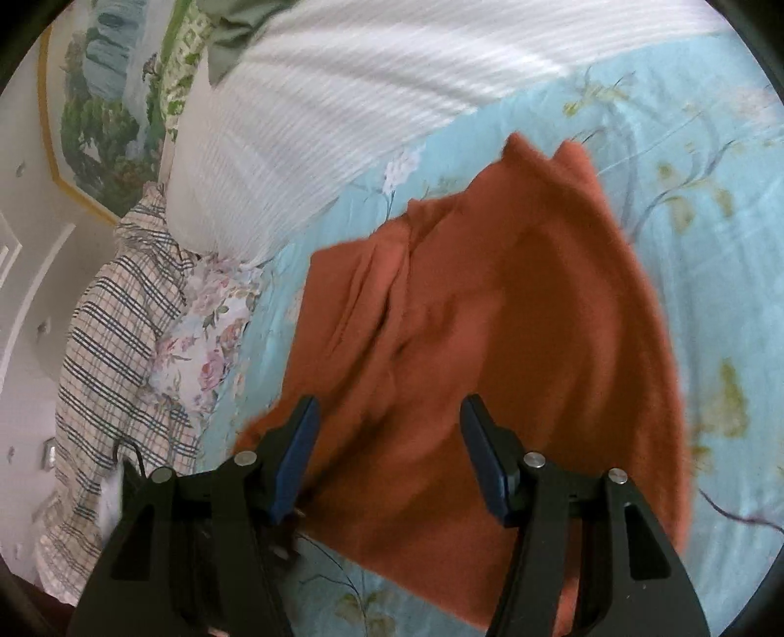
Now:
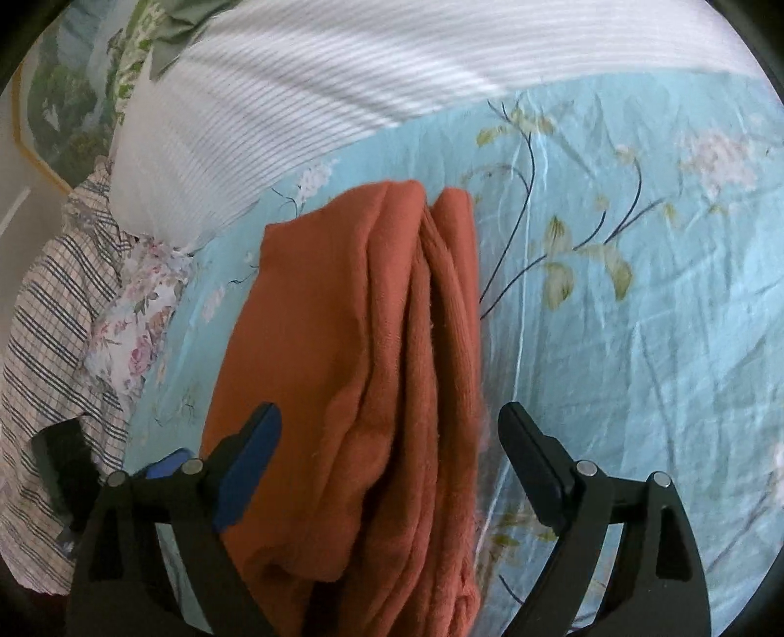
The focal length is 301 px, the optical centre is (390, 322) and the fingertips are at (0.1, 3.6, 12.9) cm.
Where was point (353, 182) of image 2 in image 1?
[446, 164]
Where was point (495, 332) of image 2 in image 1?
[643, 260]
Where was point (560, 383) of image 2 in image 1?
[706, 293]
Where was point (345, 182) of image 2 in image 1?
[437, 165]
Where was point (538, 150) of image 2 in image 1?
[621, 114]
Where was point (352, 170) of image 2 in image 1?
[442, 154]
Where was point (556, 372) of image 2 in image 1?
[701, 285]
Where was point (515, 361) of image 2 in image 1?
[669, 282]
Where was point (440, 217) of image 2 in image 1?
[567, 164]
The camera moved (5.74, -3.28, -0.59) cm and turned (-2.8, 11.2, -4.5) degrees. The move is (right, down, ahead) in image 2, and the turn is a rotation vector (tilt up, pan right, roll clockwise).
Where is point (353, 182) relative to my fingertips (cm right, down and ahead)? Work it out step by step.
In image 1: (446, 164)
Lens distortion: too large to triangulate
Depth ~ 29.2 cm
Right of the camera ~ -3.9 cm
Down from the camera ~ -14.8 cm
Offset = (right, down, depth) - fingertips = (-3.9, -14.8, 29.2) - (0.1, 3.6, 12.9) = (-4.0, -18.4, 16.3) cm
Is that point where the fingertips would close? no
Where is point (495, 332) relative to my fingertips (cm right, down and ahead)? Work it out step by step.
In image 1: (643, 260)
Lens distortion: too large to triangulate
Depth ~ 14.0 cm
Right of the camera ~ 5.1 cm
Down from the camera ~ 0.5 cm
Offset = (right, down, depth) - fingertips = (5.1, 0.5, 14.0) - (0.1, 3.6, 12.9) = (5.0, -3.1, 1.1) cm
Is that point where the fingertips would close? no
